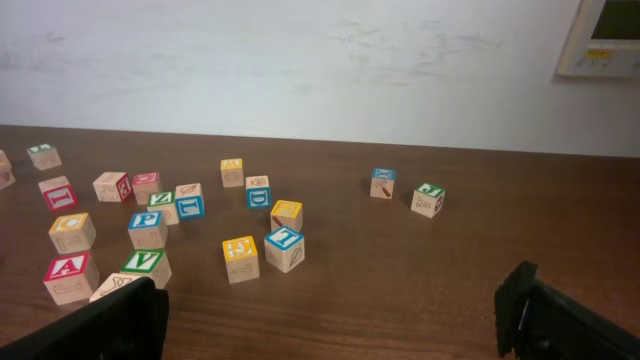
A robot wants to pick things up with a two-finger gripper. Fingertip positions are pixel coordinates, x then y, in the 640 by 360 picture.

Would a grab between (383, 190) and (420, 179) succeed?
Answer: No

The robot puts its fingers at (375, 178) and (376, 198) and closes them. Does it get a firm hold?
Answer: Yes

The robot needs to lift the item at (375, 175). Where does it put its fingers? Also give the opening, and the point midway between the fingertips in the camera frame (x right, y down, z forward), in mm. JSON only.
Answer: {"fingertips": [[363, 186], [399, 190]], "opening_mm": 52, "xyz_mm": [93, 14, 469]}

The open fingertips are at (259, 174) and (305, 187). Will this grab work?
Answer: No

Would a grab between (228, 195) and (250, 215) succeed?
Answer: No

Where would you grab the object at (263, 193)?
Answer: [[240, 198], [278, 196]]

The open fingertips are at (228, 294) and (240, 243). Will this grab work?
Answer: Yes

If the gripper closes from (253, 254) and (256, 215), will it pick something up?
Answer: No

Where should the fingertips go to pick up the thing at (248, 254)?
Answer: [[209, 270], [272, 276]]

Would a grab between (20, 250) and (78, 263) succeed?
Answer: No

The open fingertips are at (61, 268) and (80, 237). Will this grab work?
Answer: No

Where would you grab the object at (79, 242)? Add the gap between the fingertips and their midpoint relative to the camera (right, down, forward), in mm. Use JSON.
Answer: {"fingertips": [[49, 242], [102, 235]], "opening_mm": 53, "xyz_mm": [-271, 67, 363]}

